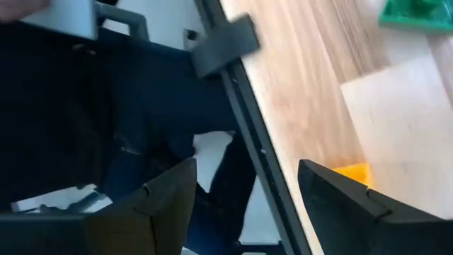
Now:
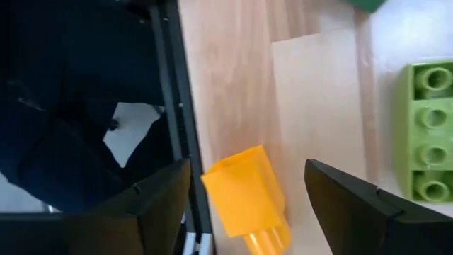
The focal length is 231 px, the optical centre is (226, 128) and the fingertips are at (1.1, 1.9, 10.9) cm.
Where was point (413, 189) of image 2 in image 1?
out of view
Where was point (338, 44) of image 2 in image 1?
[416, 72]
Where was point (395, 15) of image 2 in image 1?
out of view
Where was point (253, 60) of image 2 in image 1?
[325, 104]
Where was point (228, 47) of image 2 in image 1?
[298, 98]
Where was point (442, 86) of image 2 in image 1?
out of view
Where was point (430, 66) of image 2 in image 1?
out of view
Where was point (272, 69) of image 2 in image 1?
[346, 108]
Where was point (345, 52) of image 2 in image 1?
[425, 77]
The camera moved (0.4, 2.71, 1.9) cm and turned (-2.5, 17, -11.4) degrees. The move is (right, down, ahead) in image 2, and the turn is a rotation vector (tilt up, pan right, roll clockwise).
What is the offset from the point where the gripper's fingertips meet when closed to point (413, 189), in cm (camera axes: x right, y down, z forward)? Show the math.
Same point in image 1: out of view, so can't triangulate
Estimated depth ≈ 10.7 cm
Right of the camera ≈ 8.8 cm
Down from the camera ≈ 2.9 cm
From the fingertips = (right, down, depth) - fingertips = (8.8, 2.9, 10.7) - (1.1, 1.9, 10.9) = (7.7, 1.0, -0.2) cm
Between the fingers? no
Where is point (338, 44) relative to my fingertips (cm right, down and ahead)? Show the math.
Same point in image 1: (416, 72)
Lens distortion: small
With the camera's turn undone = (416, 72) rotated by (2.5, -17, 11.4) degrees = (329, 98)
Parallax in y = 98 - 44 = 54 px
Pixels from centre = 98 - 128 = -30 px
Depth = (focal length · move down - pixels from centre · move ahead) / parallax = (231 · 2.71 - (-30) · 1.9) / 54 = (626.01 - (-57)) / 54 = 683.01 / 54 = 12.6 cm
Right of the camera = (x - centre x) · depth / focal length = (338 - 226) · 12.6 / 231 = 6.1 cm
Down from the camera = (y - centre y) · depth / focal length = (44 - 128) · 12.6 / 231 = -4.6 cm
From the fingertips = (right, down, depth) - fingertips = (6.1, -4.6, 12.6) - (1.1, 1.9, 10.9) = (5.0, -6.5, 1.7) cm
Between the fingers? no
